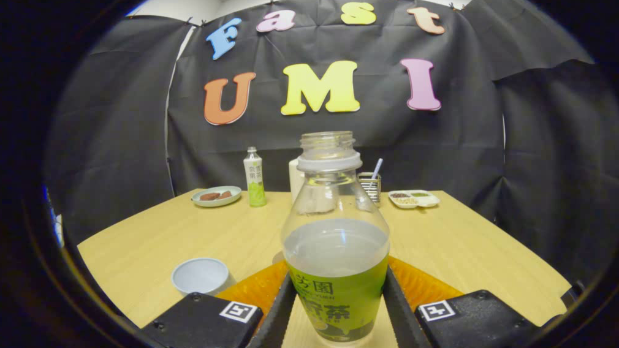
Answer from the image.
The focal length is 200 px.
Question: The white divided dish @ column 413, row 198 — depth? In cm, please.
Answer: 56.3

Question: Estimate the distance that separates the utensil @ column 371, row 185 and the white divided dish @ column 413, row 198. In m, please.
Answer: 0.153

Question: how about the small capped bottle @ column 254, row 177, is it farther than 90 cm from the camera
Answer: no

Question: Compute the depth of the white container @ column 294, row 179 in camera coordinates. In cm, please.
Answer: 54.7

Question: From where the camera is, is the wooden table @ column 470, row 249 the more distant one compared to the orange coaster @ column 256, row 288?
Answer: yes

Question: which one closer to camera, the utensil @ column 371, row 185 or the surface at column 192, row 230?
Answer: surface at column 192, row 230

